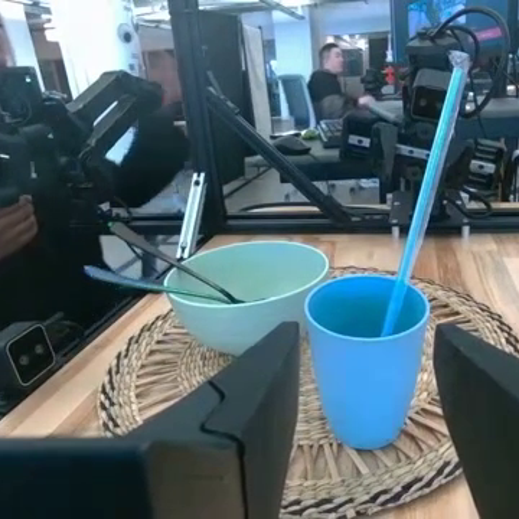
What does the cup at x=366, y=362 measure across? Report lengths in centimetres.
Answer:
6.6 cm
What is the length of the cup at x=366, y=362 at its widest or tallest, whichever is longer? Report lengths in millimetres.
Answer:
118 mm
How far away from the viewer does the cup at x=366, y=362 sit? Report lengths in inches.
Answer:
10.8 in
